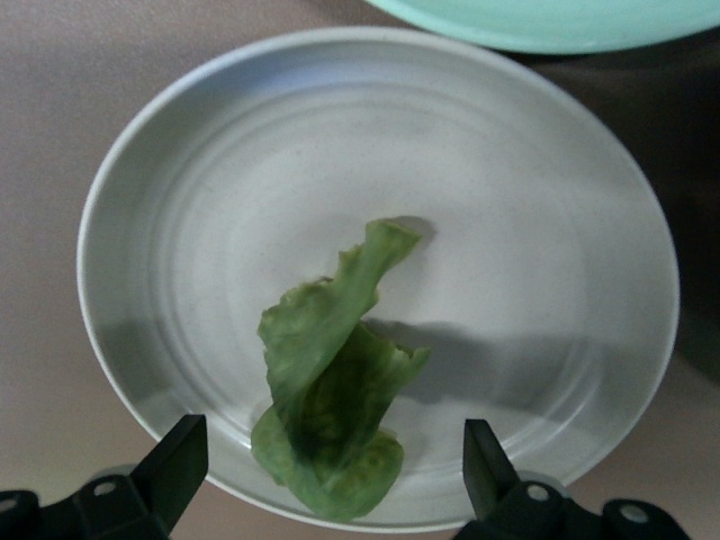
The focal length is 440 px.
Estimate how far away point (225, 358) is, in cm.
17.8
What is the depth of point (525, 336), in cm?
15.8
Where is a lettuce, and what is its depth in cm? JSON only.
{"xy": [332, 422], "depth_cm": 14.6}
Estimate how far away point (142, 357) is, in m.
0.170
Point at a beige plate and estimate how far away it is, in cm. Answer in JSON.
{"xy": [540, 225], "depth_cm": 13.6}
